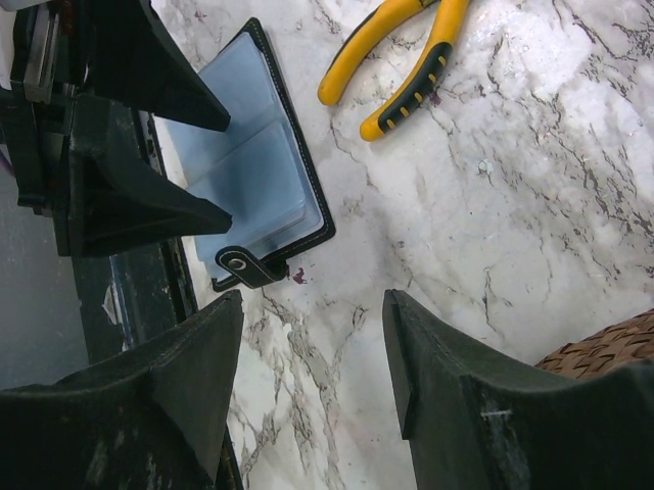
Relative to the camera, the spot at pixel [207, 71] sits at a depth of 28.2 cm.
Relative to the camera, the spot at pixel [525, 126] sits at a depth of 18.4 cm.
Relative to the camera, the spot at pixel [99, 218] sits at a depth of 18.6 cm.
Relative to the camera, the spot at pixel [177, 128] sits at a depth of 30.6 cm.
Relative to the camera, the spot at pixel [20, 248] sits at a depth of 44.2 cm.
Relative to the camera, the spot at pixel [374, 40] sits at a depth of 21.7 cm.
